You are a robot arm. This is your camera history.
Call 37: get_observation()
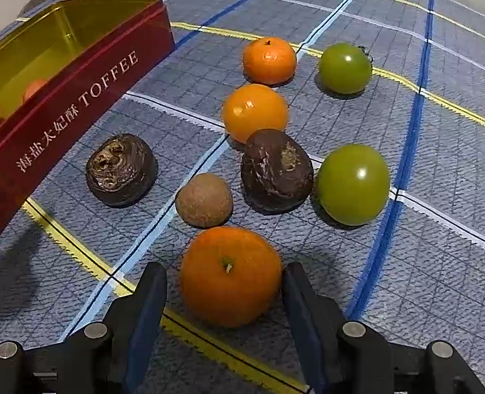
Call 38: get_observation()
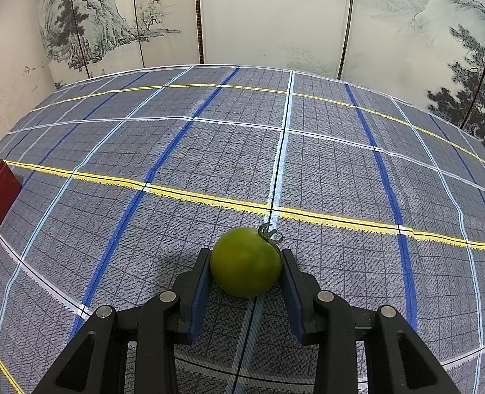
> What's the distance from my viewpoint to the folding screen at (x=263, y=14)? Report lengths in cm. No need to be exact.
51 centimetres.
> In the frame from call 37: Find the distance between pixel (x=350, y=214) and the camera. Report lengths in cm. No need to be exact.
13 centimetres.
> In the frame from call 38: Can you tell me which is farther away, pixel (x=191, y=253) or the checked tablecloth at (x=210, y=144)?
The checked tablecloth at (x=210, y=144).
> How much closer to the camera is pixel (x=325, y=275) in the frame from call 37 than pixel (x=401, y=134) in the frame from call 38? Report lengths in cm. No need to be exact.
10 centimetres.
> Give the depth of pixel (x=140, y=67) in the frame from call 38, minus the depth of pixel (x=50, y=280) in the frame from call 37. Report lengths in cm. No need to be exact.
79 centimetres.
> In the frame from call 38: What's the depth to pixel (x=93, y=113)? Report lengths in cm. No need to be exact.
28 centimetres.
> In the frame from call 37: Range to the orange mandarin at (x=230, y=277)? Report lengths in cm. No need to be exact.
11 centimetres.
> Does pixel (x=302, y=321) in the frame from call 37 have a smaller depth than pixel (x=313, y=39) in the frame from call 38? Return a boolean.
True
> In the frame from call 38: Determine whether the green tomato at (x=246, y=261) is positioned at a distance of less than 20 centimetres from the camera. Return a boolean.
True
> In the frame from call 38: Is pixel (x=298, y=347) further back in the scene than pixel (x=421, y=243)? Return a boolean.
False
